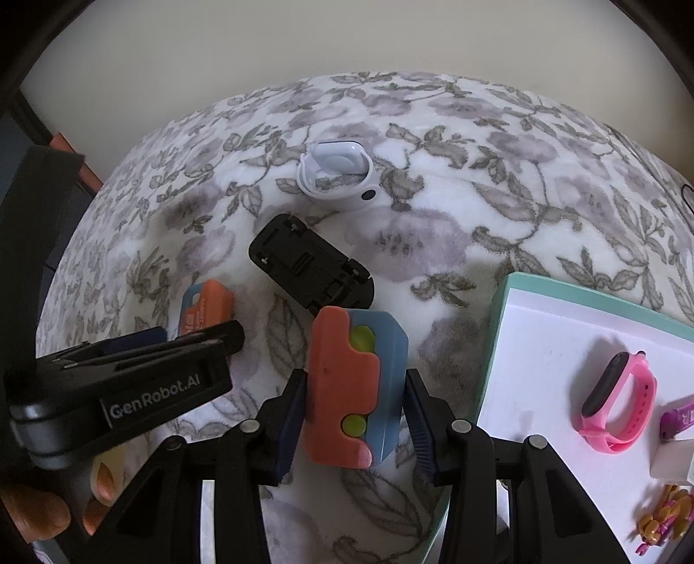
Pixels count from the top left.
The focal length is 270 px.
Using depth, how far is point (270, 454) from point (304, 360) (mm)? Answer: around 77 mm
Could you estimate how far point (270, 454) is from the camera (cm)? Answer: around 6.7 cm
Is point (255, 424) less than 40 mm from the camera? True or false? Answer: false
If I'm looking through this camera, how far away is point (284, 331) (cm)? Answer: around 15.1 cm
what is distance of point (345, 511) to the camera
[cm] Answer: around 10.8 cm
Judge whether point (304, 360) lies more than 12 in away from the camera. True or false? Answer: false
